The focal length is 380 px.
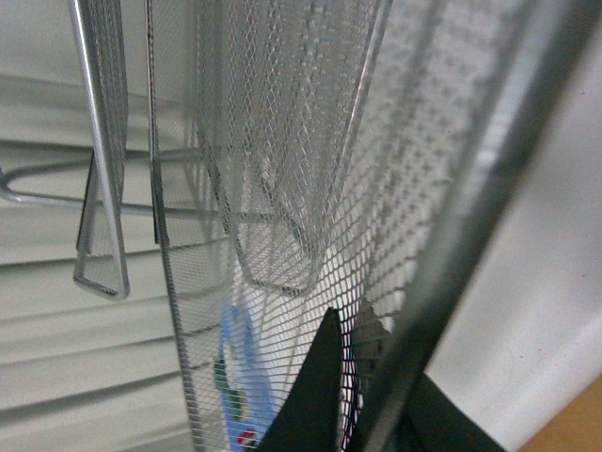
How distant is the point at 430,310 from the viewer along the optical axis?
10.4cm

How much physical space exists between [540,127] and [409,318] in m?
0.079

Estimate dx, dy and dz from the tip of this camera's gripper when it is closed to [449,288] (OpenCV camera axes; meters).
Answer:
(0.036, -0.005, 0.011)

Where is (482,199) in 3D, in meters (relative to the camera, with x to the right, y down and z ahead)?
(0.058, -0.010, 0.119)

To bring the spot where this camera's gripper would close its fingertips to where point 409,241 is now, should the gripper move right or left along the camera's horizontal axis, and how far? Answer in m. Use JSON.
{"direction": "right", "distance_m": 0.030}

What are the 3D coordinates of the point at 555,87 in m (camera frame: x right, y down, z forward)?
(0.081, -0.046, 0.118)

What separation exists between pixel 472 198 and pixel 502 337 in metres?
0.082

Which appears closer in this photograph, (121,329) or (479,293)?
(479,293)

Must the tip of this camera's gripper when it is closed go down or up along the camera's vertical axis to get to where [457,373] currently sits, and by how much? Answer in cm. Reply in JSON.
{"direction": "down", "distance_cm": 5.1}

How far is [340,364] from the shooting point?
0.076m

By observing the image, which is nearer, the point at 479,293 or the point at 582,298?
the point at 582,298

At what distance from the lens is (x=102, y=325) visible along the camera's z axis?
2.054ft

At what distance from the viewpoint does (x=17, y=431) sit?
0.672 meters

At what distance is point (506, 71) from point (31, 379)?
2.571 feet

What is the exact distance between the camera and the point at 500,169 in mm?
119

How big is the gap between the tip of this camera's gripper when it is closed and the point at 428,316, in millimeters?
27

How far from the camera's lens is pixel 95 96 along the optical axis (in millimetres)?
149

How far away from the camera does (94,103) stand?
15.0cm

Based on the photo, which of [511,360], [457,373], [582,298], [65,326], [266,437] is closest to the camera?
[266,437]

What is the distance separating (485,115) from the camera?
0.122m

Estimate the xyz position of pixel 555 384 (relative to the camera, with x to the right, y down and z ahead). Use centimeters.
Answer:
(10.0, 6.1, 14.7)

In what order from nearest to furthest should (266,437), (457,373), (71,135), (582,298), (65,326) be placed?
1. (266,437)
2. (582,298)
3. (457,373)
4. (71,135)
5. (65,326)

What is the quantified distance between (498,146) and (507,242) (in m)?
0.059

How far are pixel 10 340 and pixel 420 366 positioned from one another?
2.266 ft

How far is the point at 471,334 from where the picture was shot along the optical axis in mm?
181

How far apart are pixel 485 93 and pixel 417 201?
42mm

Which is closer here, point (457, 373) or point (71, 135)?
point (457, 373)
